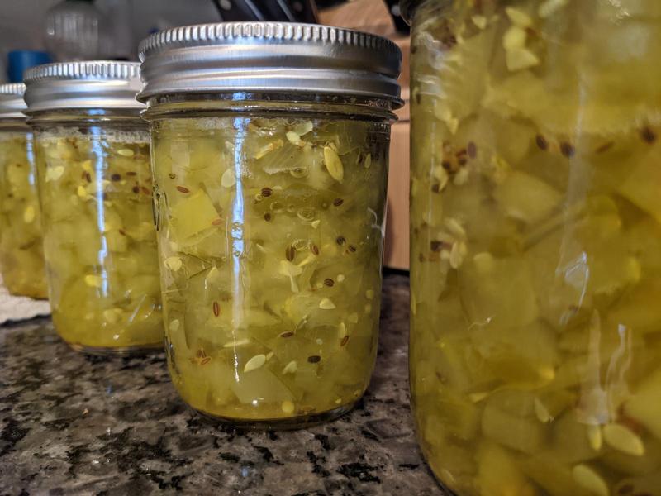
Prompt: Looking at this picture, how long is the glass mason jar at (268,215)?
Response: 10.6 centimetres.

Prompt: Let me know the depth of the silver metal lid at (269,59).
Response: 22.6 centimetres.

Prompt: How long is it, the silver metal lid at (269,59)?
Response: 6.6 centimetres.

